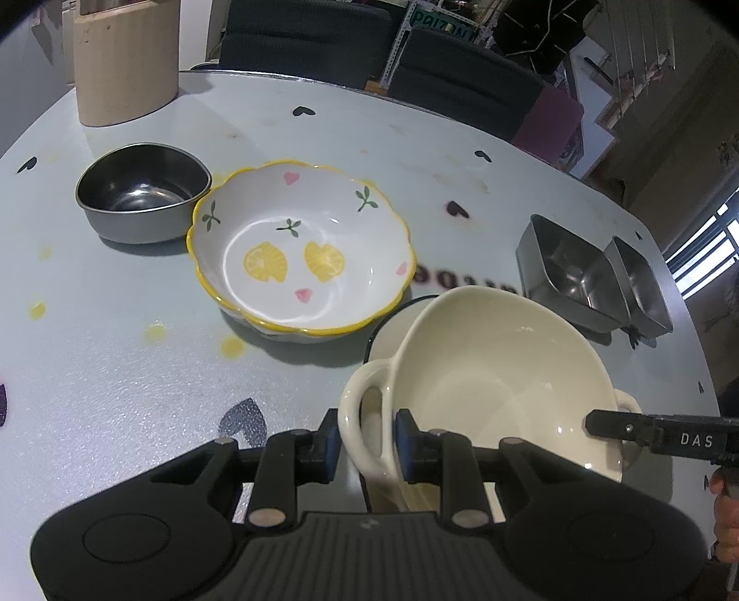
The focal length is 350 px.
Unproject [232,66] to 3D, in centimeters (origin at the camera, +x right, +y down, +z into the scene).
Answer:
(-34.5, -67.8, 61.5)

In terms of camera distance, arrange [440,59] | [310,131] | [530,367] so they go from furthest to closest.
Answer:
[440,59], [310,131], [530,367]

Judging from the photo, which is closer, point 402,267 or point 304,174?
point 402,267

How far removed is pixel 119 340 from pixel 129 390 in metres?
0.036

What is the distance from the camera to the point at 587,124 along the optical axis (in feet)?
5.279

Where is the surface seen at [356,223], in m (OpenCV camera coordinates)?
(-0.010, -0.088, 0.259)

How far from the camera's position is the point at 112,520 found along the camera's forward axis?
4.7 centimetres

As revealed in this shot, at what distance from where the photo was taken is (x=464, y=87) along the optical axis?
688 mm

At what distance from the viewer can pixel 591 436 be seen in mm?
201

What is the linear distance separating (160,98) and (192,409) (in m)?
0.386

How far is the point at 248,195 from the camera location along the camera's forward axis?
23.2 cm

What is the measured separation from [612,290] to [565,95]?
183.1 cm

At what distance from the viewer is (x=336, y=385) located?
218 millimetres

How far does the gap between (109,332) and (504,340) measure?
0.266 meters

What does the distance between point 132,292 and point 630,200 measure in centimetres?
341.9

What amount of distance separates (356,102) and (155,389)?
444 millimetres

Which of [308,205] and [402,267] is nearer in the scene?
[402,267]

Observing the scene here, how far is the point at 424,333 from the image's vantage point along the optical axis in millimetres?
183

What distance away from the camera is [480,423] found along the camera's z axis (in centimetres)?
21.1

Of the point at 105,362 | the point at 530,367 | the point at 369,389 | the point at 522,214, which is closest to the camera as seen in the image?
the point at 369,389

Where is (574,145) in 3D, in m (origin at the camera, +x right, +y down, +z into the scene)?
(1.402, -1.304, 1.777)

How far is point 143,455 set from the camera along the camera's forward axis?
16.1 cm

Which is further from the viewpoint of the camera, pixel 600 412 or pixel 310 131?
pixel 310 131
